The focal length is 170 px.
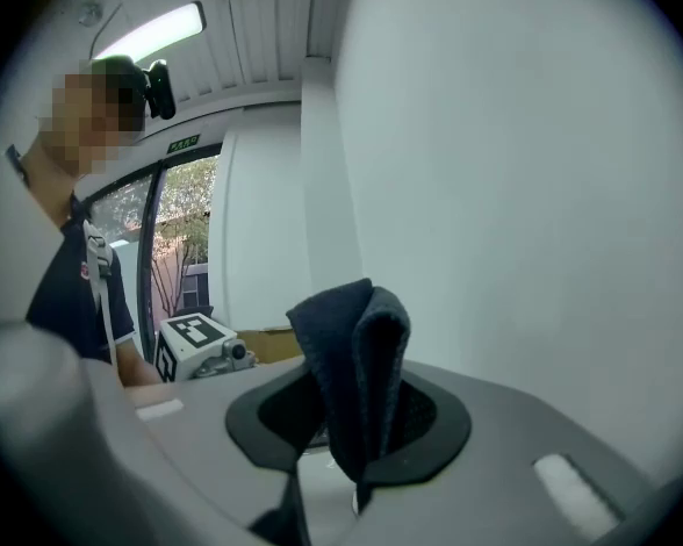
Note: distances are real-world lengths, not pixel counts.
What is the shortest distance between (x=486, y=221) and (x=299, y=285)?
87.5 cm

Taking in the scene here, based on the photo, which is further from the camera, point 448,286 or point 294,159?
point 294,159

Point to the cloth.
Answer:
(352, 350)

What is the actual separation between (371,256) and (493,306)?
401 mm

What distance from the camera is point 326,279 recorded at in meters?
0.62

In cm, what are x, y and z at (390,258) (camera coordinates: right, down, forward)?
(12.0, -3.5, 41.3)

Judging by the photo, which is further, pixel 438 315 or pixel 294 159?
pixel 294 159

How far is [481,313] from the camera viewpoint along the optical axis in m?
0.18

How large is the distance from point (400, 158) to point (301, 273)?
0.75 meters

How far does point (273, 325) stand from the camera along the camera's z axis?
0.89 meters

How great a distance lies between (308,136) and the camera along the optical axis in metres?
0.70

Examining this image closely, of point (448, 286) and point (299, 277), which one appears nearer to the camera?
point (448, 286)

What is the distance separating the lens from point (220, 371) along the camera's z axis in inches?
5.83

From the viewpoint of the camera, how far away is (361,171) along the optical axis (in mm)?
533

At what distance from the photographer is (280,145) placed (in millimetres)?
1028

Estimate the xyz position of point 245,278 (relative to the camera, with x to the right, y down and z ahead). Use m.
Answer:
(-0.531, 0.029, 0.910)

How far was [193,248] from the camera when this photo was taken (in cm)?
343.8

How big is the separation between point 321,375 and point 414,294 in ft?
0.95
